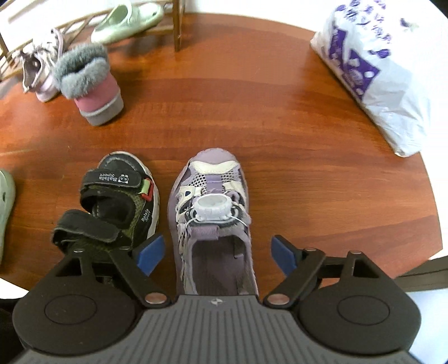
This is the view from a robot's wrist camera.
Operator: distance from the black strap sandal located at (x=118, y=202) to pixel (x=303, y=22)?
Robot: About 69.8 centimeters
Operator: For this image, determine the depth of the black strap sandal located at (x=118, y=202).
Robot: About 17.7 centimeters
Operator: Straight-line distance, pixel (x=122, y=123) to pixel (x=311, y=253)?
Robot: About 29.1 centimeters
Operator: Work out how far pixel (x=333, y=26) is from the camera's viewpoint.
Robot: About 25.6 centimeters
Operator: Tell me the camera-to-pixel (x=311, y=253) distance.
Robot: About 8.4 centimeters
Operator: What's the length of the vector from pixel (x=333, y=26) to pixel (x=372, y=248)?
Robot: About 39.3 centimeters
